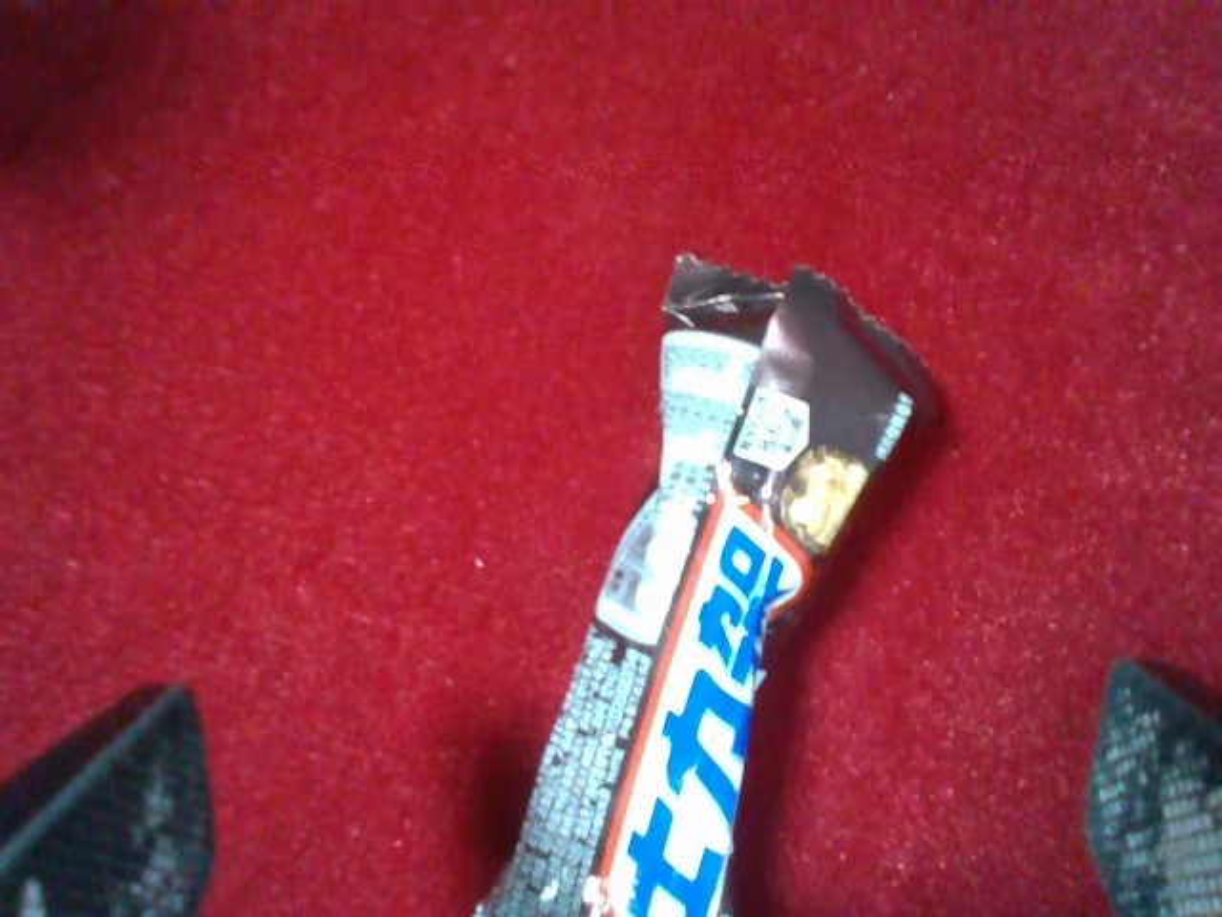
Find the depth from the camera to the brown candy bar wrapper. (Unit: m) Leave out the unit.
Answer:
0.153
